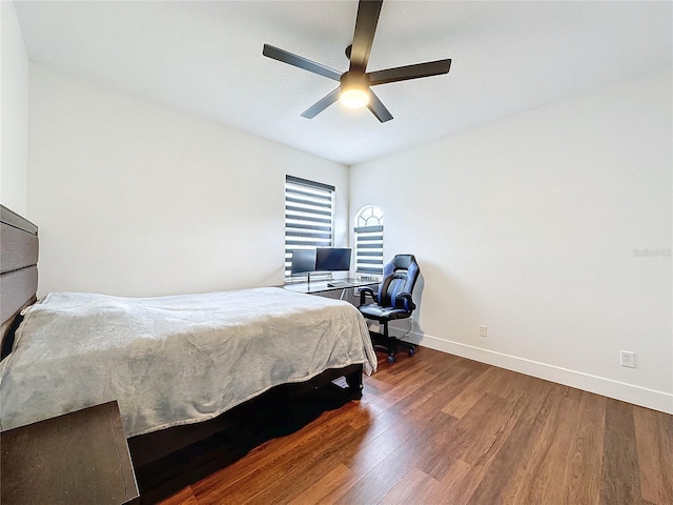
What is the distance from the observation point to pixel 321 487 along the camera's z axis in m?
1.44

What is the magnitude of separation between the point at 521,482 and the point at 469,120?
314 centimetres

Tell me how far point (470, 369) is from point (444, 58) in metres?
2.88

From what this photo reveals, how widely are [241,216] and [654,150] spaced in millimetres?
3879

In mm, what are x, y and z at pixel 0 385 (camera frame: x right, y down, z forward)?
(-1242, 492, 1026)

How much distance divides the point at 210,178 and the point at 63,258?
1.46 m

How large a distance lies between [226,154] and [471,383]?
3.54m

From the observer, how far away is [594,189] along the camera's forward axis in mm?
2477

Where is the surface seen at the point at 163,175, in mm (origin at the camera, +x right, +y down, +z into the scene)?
(-1723, -770, 2766)

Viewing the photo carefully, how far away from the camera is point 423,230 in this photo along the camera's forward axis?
3.69 meters

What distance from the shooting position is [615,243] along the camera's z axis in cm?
237

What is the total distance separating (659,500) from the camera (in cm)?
138

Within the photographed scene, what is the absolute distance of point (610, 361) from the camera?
239cm

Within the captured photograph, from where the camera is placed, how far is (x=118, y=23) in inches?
71.2

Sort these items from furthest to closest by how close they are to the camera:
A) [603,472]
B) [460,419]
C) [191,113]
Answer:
[191,113]
[460,419]
[603,472]

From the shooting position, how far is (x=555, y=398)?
236 centimetres

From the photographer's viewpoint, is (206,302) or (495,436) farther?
(206,302)

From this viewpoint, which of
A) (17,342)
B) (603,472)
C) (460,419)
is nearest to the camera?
(17,342)

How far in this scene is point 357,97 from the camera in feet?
6.56

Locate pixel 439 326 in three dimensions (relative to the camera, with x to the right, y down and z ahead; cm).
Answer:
(130, 94, 352)

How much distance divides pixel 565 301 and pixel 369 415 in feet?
6.98

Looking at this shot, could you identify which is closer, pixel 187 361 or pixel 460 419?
pixel 187 361
